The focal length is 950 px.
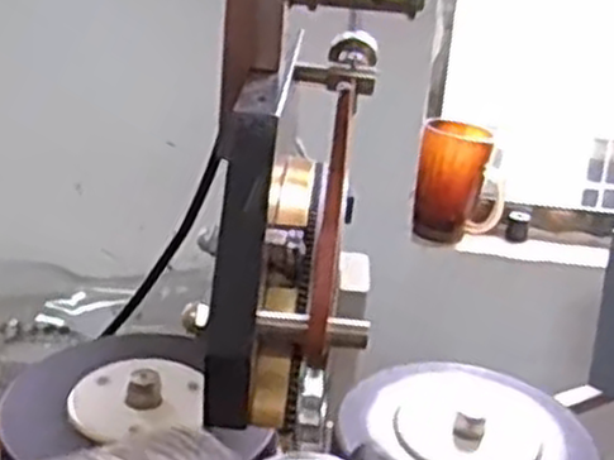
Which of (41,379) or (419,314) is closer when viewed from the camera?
(41,379)

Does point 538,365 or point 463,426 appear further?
point 538,365

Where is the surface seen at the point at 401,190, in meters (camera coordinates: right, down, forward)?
(0.098, -0.041, 0.978)

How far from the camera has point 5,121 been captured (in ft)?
3.269

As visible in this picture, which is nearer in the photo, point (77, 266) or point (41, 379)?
point (41, 379)

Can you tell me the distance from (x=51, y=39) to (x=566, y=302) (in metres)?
0.602

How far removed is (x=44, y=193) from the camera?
1.016 m

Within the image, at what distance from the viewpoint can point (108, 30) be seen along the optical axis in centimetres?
98.6

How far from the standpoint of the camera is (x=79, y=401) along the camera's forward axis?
0.473 metres

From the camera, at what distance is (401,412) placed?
48.4 cm

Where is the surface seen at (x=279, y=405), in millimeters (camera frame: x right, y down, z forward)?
(-12, 76, 421)

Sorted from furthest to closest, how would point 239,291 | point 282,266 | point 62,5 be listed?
1. point 62,5
2. point 282,266
3. point 239,291

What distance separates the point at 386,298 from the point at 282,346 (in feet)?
1.888

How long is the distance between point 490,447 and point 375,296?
20.53 inches

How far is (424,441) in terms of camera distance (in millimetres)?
470

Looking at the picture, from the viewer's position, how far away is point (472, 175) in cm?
98.3

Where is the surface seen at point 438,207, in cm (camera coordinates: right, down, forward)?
(13.8, -2.3, 99.6)

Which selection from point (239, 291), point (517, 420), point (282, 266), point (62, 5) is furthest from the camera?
point (62, 5)

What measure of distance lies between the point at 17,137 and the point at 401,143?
0.400 meters

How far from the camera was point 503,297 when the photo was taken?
1.005 m

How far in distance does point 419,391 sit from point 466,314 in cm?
51.6

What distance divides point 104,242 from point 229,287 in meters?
0.651

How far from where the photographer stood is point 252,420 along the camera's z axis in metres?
0.419
